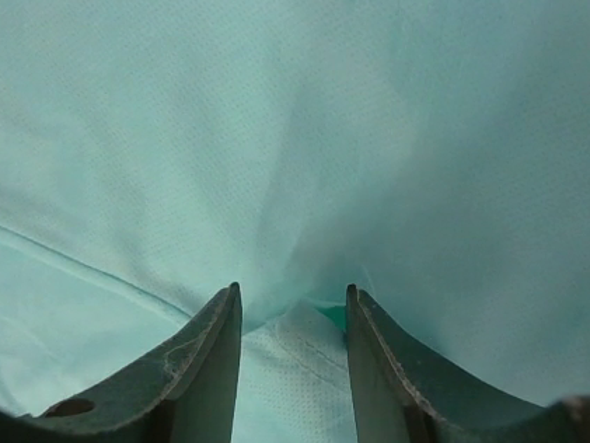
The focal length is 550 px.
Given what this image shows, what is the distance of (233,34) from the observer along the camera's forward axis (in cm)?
15.1

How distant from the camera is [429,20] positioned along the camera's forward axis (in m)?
0.134

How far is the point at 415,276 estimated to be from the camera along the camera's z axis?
0.516ft

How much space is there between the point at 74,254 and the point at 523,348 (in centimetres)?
15.2

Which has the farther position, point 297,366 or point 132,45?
point 297,366

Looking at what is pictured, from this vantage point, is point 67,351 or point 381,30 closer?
point 381,30

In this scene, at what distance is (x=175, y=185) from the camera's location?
6.81 inches

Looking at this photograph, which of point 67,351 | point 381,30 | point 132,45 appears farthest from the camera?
point 67,351

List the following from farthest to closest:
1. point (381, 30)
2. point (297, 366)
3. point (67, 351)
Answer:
1. point (67, 351)
2. point (297, 366)
3. point (381, 30)

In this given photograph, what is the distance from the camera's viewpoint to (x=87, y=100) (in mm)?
173

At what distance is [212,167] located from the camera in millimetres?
167

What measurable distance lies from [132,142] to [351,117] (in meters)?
0.071

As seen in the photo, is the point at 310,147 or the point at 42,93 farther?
the point at 42,93

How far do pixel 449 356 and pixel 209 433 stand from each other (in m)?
0.090

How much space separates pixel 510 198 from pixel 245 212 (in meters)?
0.076

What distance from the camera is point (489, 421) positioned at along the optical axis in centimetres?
6.5

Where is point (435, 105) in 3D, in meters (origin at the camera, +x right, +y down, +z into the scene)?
(0.036, -0.030, 0.140)

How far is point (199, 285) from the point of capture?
18.3cm

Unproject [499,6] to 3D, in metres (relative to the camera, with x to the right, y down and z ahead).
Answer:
(0.048, -0.050, 0.128)

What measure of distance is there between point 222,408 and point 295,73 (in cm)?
8.8

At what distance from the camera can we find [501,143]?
13.8 cm

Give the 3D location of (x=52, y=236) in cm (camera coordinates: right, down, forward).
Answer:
(-8.7, 0.5, 19.7)

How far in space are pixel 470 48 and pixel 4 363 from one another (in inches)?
8.58
